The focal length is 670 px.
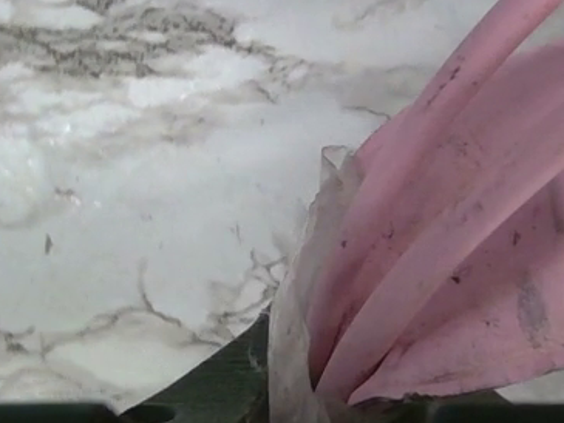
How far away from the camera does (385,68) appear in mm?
239

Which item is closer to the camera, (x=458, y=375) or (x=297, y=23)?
(x=458, y=375)

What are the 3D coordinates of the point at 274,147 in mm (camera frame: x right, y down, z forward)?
(-2, -23, 243)

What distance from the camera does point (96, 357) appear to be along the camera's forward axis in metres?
0.255

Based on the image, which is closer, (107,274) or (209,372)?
(209,372)

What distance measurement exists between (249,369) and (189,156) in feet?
0.520

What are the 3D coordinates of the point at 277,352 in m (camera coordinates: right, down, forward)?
(0.000, 0.020, 0.097)

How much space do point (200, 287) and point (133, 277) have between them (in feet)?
0.077

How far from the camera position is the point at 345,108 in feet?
0.793

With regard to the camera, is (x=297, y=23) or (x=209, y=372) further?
(x=297, y=23)

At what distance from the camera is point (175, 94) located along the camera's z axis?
239 mm

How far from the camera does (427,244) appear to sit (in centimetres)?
7.4

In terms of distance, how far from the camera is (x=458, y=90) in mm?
87

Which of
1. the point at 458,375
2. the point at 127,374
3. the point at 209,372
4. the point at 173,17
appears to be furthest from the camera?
the point at 127,374

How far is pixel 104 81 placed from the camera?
0.238 metres

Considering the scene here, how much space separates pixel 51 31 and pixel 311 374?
0.605 ft

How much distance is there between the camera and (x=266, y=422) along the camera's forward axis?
0.238 ft

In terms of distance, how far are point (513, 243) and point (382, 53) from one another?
0.177m

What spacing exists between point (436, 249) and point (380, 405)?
1.9 centimetres

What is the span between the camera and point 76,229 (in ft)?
0.809

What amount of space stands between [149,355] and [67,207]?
0.200 ft

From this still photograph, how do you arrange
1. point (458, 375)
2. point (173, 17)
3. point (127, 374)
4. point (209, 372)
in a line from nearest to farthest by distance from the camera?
point (458, 375) → point (209, 372) → point (173, 17) → point (127, 374)

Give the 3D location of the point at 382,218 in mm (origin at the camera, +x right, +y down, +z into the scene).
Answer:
(14, 1, 88)
